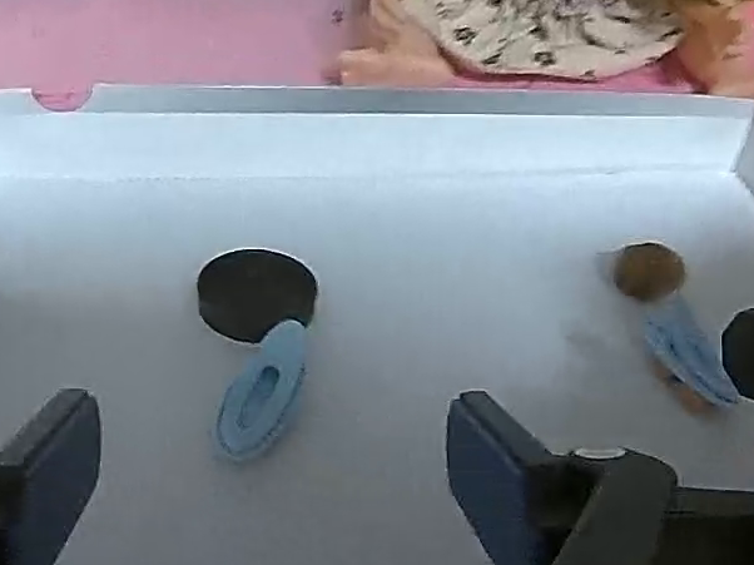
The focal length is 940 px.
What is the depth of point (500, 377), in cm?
24.6
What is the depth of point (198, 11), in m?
0.388
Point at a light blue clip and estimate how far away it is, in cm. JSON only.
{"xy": [259, 402], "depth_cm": 22.9}
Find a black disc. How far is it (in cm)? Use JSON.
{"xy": [246, 290], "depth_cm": 26.2}
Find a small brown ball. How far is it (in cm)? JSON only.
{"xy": [649, 272], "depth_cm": 27.4}
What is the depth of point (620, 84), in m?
0.416
